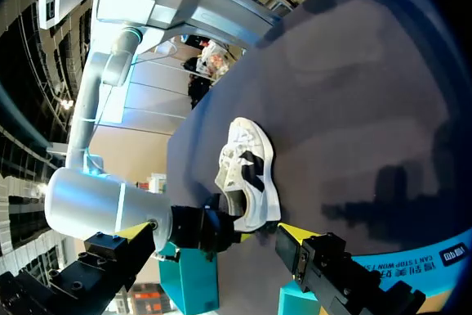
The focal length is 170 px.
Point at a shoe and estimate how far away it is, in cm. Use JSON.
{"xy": [244, 179], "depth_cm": 35.8}
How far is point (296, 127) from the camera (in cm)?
35.1
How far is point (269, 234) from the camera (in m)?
0.379
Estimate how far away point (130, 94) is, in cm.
230.0
